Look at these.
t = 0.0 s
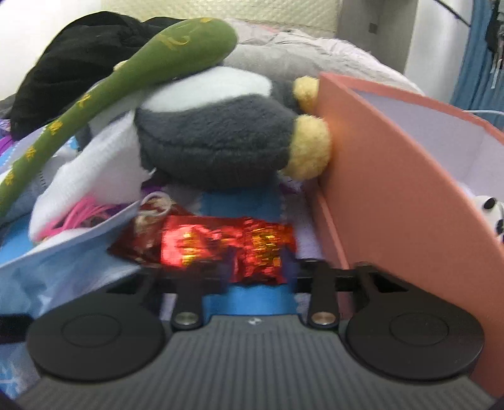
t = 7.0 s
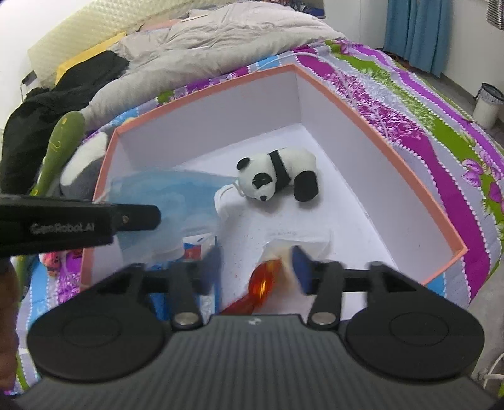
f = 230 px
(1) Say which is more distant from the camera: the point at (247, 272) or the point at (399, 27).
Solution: the point at (399, 27)
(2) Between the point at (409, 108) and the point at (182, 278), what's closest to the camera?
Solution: the point at (182, 278)
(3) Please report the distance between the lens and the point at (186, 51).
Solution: 56.1 cm
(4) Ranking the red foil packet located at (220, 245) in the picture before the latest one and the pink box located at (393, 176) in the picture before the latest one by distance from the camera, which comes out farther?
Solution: the red foil packet
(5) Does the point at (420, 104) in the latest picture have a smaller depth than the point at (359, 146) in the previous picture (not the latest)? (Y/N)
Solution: N
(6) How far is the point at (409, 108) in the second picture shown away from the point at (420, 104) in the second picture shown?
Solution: 4.7 cm
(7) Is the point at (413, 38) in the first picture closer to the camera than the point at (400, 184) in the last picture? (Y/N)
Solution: N
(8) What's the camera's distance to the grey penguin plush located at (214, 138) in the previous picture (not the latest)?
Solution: 16.1 cm
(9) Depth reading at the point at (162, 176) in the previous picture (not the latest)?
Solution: 21.3 cm
